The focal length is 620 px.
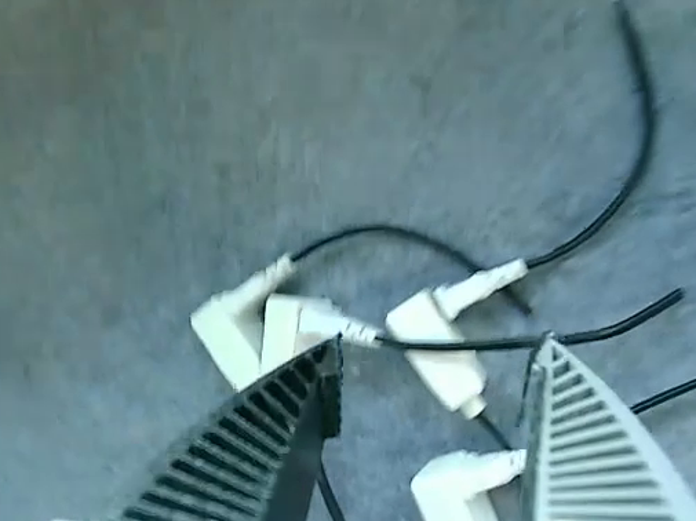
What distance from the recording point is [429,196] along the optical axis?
0.282 metres

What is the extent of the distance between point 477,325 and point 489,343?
2.6 cm

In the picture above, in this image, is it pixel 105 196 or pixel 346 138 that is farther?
pixel 105 196

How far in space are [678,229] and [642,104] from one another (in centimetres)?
5.1

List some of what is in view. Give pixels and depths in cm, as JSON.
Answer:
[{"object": "loose plugs", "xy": [461, 520], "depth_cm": 25.9}]

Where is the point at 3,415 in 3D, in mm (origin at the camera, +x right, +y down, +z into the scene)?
(-220, 99, 403)

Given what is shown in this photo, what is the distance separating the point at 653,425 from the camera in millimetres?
248

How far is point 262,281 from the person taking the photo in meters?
0.296

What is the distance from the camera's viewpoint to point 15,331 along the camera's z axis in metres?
0.395

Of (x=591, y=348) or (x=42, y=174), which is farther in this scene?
(x=42, y=174)

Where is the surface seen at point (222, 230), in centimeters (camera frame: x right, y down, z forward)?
(-6.6, -1.5, 32.9)

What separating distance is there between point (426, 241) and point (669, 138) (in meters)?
0.105

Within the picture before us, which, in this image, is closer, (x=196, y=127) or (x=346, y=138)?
(x=346, y=138)

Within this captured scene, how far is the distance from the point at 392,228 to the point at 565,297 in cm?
8.2

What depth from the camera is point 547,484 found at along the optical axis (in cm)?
8.6

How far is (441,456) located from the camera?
28.5cm

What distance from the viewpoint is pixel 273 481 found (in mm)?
93

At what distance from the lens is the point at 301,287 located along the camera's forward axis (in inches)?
12.26
